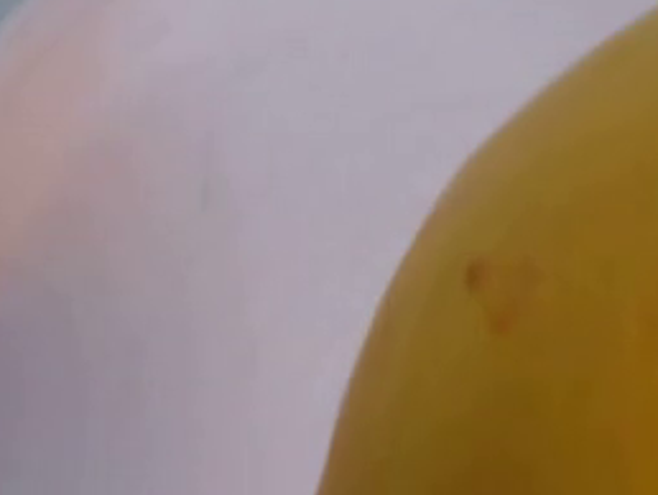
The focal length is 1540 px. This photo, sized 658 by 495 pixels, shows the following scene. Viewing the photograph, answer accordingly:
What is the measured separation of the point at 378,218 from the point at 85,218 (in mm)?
41

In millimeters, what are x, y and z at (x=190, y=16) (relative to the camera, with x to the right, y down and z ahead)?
(-19, -32, 214)

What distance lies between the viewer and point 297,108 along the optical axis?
0.710 ft

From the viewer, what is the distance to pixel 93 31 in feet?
0.689

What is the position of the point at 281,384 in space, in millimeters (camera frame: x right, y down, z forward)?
(-6, 19, 212)

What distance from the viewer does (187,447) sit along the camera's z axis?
0.694 ft

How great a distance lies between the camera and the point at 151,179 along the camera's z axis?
0.215 metres

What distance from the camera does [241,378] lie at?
0.213 metres

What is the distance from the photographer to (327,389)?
0.212 m

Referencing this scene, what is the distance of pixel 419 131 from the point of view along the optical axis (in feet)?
0.708

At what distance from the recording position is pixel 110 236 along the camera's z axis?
0.704 feet

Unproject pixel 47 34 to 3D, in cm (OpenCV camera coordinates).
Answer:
(-3.8, -2.9, 20.7)

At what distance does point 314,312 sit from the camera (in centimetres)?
21.3

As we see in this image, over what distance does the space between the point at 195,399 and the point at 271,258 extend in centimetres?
2.2
